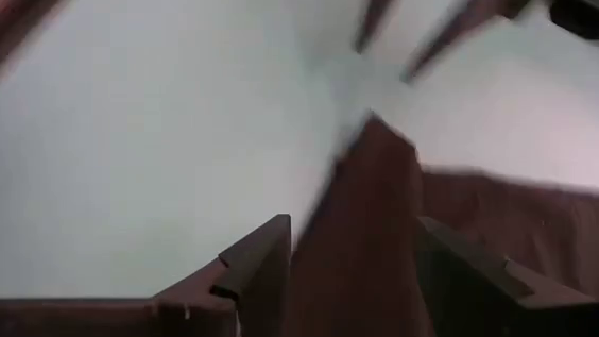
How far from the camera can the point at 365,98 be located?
25.1cm

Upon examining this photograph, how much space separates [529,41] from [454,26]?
0.257 metres

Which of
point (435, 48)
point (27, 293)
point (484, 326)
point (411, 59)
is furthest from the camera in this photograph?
point (411, 59)

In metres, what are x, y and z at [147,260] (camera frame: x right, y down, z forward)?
(-0.069, 0.042, 0.158)

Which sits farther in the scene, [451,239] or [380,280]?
[380,280]

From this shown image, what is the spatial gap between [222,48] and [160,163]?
80mm

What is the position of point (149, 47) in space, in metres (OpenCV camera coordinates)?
(-0.080, -0.065, 0.188)

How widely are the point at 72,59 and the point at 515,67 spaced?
37.5 cm

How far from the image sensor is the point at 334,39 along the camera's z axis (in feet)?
0.821

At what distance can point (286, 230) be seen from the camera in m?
0.094

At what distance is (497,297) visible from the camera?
62 millimetres

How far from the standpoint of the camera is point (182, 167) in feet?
0.586

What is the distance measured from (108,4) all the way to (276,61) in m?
0.095

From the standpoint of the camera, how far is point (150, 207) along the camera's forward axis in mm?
166

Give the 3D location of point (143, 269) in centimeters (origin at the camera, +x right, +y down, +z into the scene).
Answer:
(-6.9, 4.5, 15.7)

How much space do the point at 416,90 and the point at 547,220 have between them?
0.531 feet

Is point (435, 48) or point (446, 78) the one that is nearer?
point (435, 48)

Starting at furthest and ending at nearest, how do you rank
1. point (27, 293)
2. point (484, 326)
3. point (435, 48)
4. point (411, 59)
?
point (411, 59), point (435, 48), point (27, 293), point (484, 326)

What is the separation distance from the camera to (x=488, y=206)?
266mm

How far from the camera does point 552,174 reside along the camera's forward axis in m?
0.318

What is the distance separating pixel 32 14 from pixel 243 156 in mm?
123

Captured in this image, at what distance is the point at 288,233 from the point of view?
0.307 ft

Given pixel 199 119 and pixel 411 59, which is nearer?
pixel 199 119
